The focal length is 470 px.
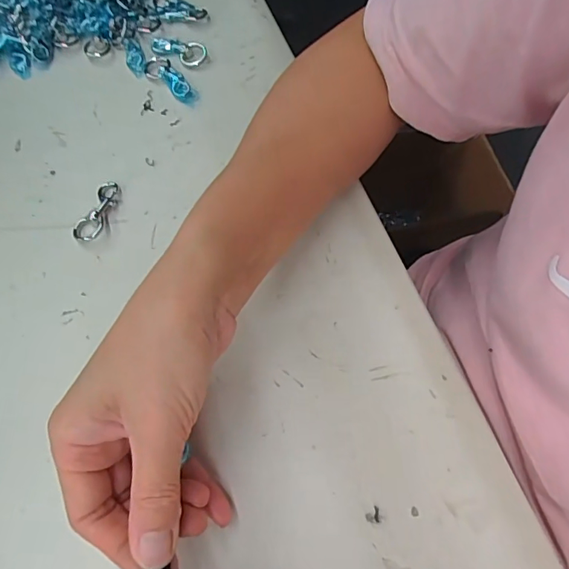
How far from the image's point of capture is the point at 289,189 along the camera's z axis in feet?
0.868

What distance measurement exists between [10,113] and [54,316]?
190 mm

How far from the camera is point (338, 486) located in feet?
0.829

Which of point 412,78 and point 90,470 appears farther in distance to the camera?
point 412,78

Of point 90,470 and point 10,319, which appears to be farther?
point 10,319

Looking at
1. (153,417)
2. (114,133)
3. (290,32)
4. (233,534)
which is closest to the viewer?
(153,417)

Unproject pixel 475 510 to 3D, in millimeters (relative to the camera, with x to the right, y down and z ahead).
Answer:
(99, 117, 246)

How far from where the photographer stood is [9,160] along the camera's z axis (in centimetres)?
35.8

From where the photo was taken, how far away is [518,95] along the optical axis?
259mm

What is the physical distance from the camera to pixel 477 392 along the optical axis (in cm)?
33.4

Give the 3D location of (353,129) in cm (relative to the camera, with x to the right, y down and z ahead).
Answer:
(4.3, -9.5, 29.2)

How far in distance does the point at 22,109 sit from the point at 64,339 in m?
0.209

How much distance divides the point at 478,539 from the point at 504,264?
5.92 inches

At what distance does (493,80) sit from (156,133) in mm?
239

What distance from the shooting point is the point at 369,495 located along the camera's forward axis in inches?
9.87

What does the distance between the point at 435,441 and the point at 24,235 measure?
0.298 meters

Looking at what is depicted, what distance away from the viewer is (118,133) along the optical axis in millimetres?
366

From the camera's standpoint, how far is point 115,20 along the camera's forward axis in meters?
0.403

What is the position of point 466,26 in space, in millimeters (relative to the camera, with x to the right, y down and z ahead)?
(92, -131, 241)

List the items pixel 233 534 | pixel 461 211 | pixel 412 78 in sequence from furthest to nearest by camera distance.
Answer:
pixel 461 211 → pixel 412 78 → pixel 233 534

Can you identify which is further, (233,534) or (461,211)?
(461,211)

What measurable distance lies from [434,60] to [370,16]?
6.5cm

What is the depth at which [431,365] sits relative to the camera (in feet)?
0.913
